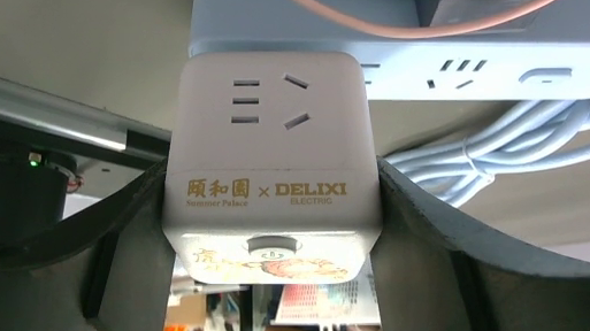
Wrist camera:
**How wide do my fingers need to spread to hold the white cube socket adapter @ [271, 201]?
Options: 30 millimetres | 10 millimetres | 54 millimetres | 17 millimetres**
54 millimetres

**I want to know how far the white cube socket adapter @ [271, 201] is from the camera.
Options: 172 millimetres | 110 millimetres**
110 millimetres

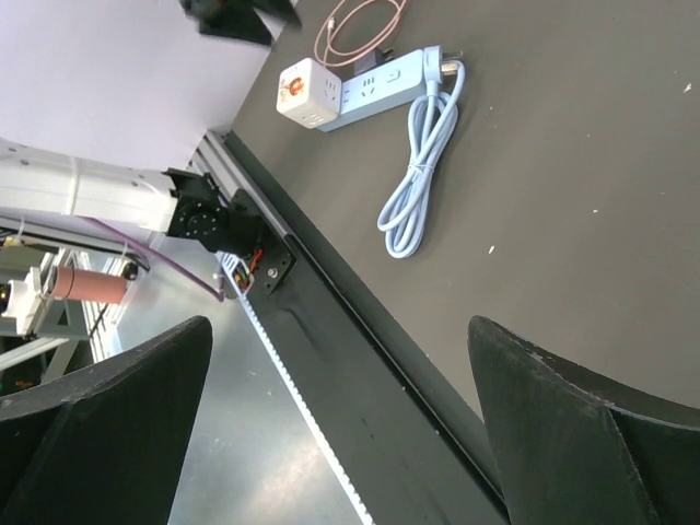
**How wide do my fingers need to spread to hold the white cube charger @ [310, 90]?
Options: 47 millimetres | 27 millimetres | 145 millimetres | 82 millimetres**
82 millimetres

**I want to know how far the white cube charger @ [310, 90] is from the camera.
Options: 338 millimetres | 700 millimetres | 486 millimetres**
486 millimetres

